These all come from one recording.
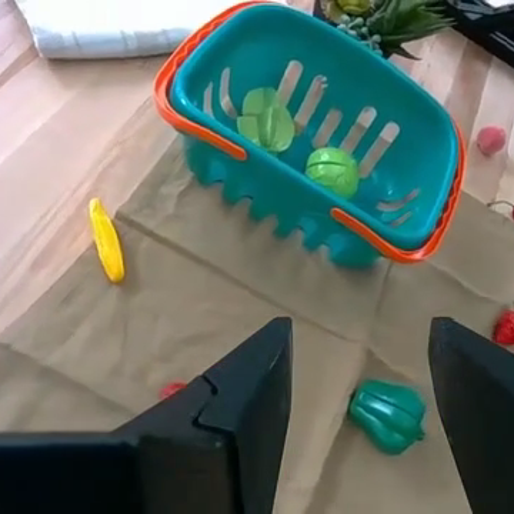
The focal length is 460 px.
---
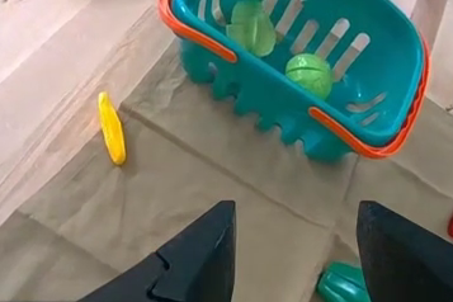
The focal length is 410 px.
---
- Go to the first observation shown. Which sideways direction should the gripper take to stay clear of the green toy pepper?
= left
